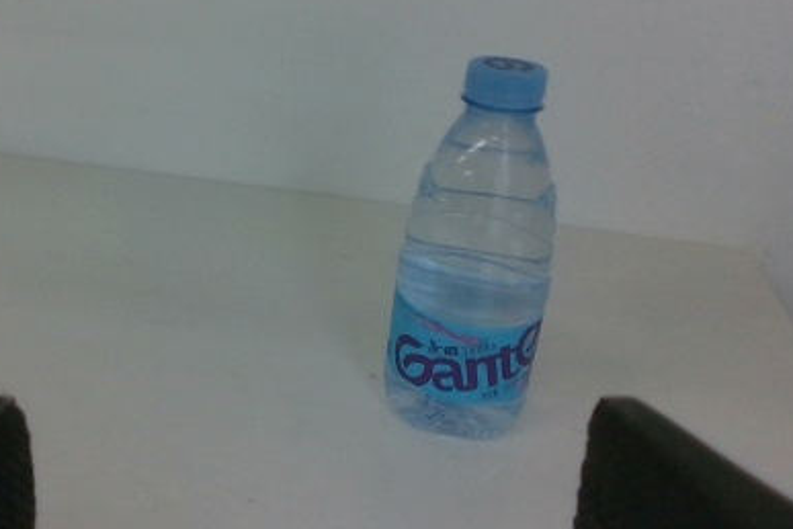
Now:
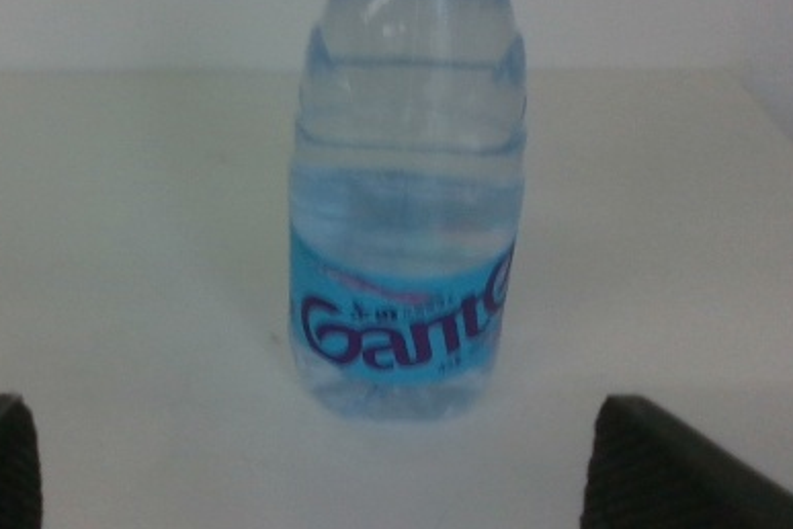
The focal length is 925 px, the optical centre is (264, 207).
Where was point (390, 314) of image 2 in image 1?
[453, 350]
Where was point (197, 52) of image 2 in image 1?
[326, 182]
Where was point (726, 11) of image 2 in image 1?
[742, 203]
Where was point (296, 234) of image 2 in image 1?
[398, 293]
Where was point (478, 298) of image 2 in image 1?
[512, 349]
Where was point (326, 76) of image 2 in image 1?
[431, 194]
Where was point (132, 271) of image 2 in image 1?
[272, 322]
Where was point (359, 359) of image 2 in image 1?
[430, 382]
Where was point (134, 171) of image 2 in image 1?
[274, 258]
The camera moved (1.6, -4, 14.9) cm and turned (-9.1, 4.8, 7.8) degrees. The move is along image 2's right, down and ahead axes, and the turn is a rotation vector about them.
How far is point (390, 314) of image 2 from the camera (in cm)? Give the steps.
In image 1: (453, 350)
Lens distortion: small
Without the rotation = (453, 350) rotated by (9.1, -4.8, -7.8) degrees = (379, 180)
Shift in y = 180 - 314 = -134 px
Pixels from centre = 180 - 207 = -27 px
Depth = (focal length × move down - pixels from centre × move ahead) / shift = (925 × (-4) - (-27) × 14.9) / (-134) = (-3700 - (-402.3)) / (-134) = -3297.7 / (-134) = 24.6 cm
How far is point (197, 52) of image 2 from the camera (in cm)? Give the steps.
In image 1: (326, 182)
Lens distortion: small
Without the rotation = (326, 182) rotated by (9.1, -4.8, -7.8) degrees = (235, 31)
Shift in x = 235 - 197 = 38 px
Pixels from centre = 235 - 264 = -29 px
Depth = (focal length × move right - pixels from centre × move ahead) / shift = (925 × 1.6 - (-29) × 14.9) / 38 = (1480 - (-432.1)) / 38 = 1912.1 / 38 = 50.3 cm
